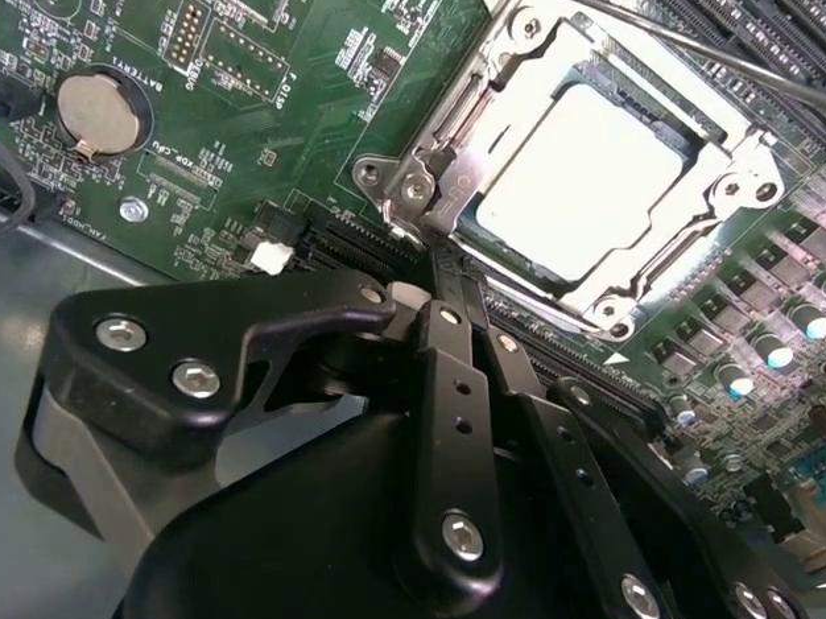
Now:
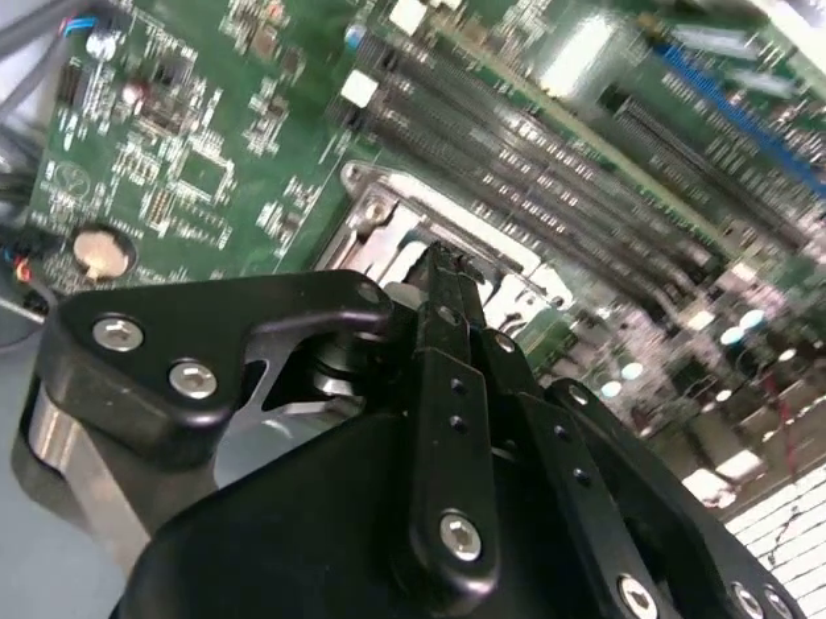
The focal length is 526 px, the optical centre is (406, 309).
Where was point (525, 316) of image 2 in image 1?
[720, 212]
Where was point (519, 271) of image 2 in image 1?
[720, 140]
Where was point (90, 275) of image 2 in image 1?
[83, 150]
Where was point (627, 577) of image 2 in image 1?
on the gripper
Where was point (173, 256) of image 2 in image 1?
[207, 122]
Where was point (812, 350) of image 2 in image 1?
out of view
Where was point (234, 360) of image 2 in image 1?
on the gripper
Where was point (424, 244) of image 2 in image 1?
[593, 89]
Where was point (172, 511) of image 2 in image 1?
on the gripper
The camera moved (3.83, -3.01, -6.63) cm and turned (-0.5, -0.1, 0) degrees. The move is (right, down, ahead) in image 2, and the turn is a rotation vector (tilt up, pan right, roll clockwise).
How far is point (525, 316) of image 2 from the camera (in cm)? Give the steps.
Same point in image 1: (720, 212)
Lens distortion: small
Without the rotation = (720, 212) rotated by (0.5, 0.1, 0) degrees = (722, 207)
Parallax in x = 722 − 525 = 197 px
Pixels from centre = 722 − 406 = 316 px
Depth = (focal length × move right − pixels from centre × move ahead) ÷ parallax = (526 × 3.83 − 316 × (-6.63)) ÷ 197 = (2014.58 − (-2095.08)) ÷ 197 = 4109.66 ÷ 197 = 20.9 cm
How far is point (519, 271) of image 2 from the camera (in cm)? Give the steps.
Same point in image 1: (720, 140)
Lens distortion: small
Without the rotation = (720, 140) rotated by (0.5, 0.1, 0) degrees = (722, 135)
Parallax in x = 722 − 519 = 203 px
Pixels from centre = 722 − 406 = 316 px
Depth = (focal length × move right − pixels from centre × move ahead) ÷ parallax = (526 × 3.83 − 316 × (-6.63)) ÷ 203 = (2014.58 − (-2095.08)) ÷ 203 = 4109.66 ÷ 203 = 20.2 cm
